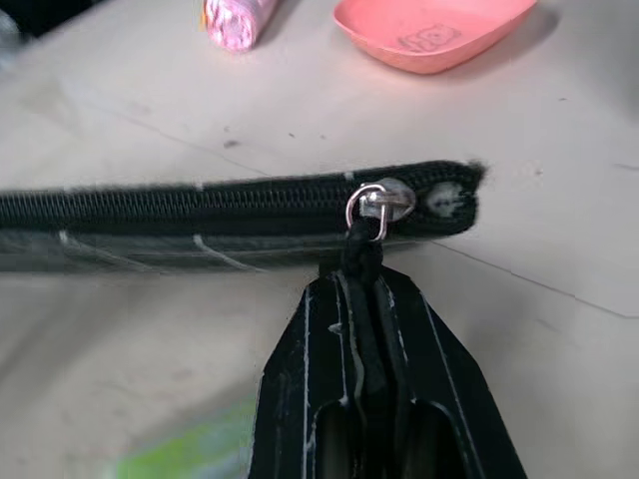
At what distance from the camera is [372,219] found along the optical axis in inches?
3.10

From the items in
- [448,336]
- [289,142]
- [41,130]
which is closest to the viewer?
[448,336]

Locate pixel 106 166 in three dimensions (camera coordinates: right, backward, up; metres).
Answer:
(-0.168, -0.315, 0.059)

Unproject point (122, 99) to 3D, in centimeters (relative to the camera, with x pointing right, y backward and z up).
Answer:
(-18.8, -38.1, 13.7)

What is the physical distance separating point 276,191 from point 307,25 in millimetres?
371

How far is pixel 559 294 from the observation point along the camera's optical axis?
16.7cm

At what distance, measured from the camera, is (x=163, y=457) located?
0.520 ft

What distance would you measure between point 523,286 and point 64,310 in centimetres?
25.0

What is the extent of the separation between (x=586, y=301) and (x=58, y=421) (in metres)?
0.249

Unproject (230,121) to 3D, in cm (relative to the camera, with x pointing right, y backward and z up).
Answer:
(-6.8, -31.7, 9.5)

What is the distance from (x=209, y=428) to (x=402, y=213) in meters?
0.134

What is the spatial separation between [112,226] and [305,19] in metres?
0.385

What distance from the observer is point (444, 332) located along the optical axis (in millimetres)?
67

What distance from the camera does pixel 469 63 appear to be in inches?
11.44

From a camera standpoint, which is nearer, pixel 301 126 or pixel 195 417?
pixel 195 417

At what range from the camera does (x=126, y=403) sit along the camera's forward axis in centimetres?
18.9

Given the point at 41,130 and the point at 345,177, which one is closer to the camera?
the point at 345,177

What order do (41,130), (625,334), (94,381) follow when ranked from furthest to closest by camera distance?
(41,130) > (94,381) > (625,334)

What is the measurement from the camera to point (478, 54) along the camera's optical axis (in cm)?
29.2

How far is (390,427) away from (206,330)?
159 mm

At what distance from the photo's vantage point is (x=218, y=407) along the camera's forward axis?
0.178 m

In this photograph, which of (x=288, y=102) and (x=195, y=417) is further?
(x=288, y=102)

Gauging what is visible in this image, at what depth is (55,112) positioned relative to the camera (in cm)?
39.6
